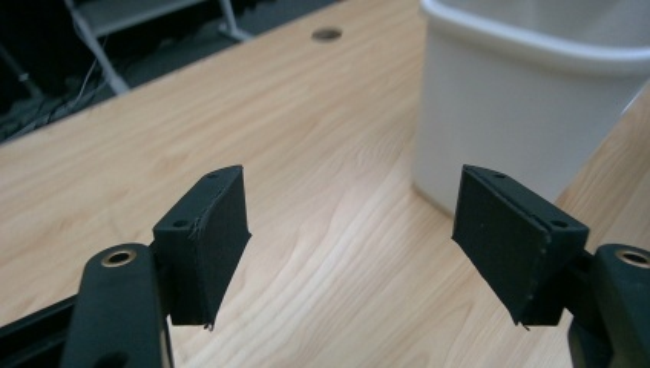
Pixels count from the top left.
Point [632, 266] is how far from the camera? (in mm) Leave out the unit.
62
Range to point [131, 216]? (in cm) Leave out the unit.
29.7
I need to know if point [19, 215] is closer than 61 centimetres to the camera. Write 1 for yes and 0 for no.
1
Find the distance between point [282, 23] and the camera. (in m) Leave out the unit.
2.193
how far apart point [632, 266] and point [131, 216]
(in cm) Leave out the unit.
33.1
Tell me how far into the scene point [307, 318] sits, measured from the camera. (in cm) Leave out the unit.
22.7
